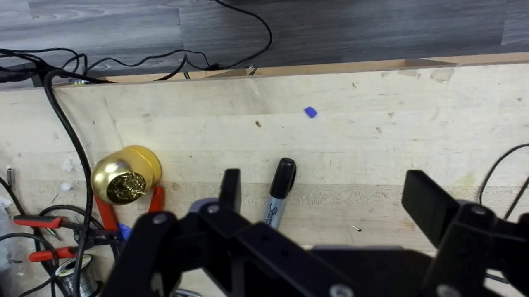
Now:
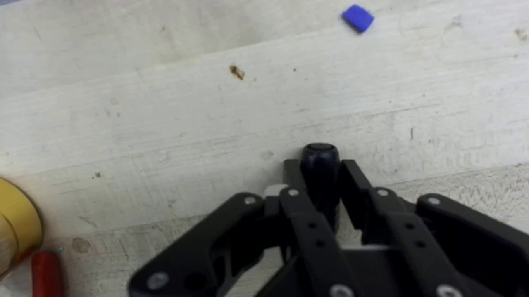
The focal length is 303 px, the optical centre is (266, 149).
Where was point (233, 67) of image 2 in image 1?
[257, 122]
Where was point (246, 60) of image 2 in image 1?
[263, 120]
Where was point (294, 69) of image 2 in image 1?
[282, 127]
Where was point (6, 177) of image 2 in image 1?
[150, 150]
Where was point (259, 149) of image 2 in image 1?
[263, 158]
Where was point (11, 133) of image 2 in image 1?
[158, 132]
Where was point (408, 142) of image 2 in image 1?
[328, 166]
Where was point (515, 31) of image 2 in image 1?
[376, 128]
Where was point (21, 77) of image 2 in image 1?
[168, 110]
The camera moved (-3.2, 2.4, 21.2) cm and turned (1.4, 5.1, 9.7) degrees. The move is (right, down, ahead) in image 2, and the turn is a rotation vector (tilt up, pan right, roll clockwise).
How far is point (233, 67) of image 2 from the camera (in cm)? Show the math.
Match in image 1: (257, 122)
Lens distortion: small
Corrected for the turn = (257, 122) rotated by (-1.4, -5.1, -9.7) degrees = (226, 133)
Shift in y = 133 - 67 = 66 px
Pixels from centre = 133 - 149 = -16 px
Depth = (focal length * move down - pixels from centre * move ahead) / shift = (303 * 2.4 - (-16) * 21.2) / 66 = (727.2 - (-339.2)) / 66 = 1066.4 / 66 = 16.2 cm
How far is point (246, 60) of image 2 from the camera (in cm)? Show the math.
Match in image 1: (263, 120)
Lens distortion: small
Corrected for the turn = (263, 120) rotated by (-1.4, -5.1, -9.7) degrees = (232, 130)
Shift in y = 130 - 60 = 70 px
Pixels from centre = 130 - 149 = -19 px
Depth = (focal length * move down - pixels from centre * move ahead) / shift = (303 * 2.4 - (-19) * 21.2) / 70 = (727.2 - (-402.8)) / 70 = 1130 / 70 = 16.1 cm
